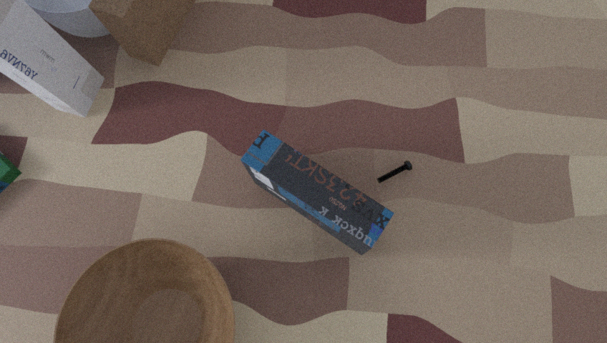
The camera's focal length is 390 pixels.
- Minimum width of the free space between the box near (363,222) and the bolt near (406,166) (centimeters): 3.2 cm
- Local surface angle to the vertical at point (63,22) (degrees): 4°
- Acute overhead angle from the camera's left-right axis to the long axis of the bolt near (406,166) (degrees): 27°
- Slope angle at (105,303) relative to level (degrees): 48°
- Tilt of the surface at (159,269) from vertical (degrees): 44°
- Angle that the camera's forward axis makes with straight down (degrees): 16°
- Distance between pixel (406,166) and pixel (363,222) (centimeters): 9.7 cm
